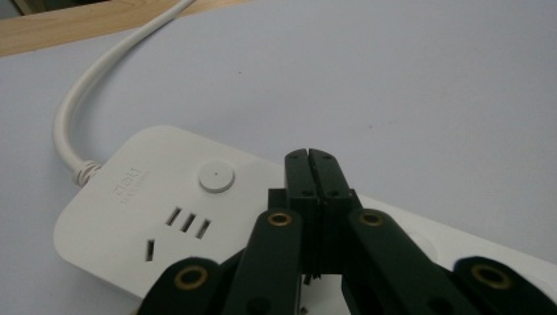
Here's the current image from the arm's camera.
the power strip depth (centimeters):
11
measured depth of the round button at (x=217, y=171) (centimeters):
12
